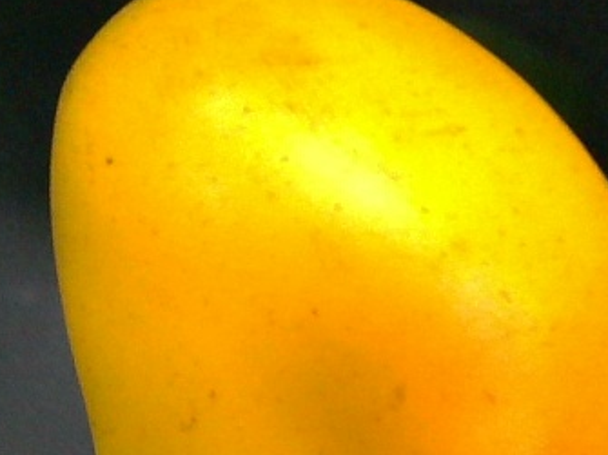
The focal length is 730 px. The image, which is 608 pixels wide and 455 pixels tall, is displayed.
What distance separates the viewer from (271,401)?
0.059m

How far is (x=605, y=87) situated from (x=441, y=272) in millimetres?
305

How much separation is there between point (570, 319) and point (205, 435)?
34 mm

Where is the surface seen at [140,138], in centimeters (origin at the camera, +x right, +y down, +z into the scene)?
(-1.5, -0.8, 6.6)

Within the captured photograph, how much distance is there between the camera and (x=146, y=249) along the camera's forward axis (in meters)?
0.064

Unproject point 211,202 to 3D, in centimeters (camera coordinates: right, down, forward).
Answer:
(-0.8, -0.2, 6.2)

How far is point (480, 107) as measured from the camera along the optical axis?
6.8 centimetres

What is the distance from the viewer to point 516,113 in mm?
70

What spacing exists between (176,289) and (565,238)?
0.035 m

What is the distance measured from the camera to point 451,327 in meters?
0.059

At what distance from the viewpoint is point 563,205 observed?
0.066m

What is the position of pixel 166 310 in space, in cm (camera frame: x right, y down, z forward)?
(-1.2, 0.7, 6.3)

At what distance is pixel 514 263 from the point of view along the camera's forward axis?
0.062 metres

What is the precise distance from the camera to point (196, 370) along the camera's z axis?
0.061 m

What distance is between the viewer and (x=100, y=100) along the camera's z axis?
70 mm

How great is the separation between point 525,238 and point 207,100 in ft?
0.100

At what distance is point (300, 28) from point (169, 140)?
0.016m
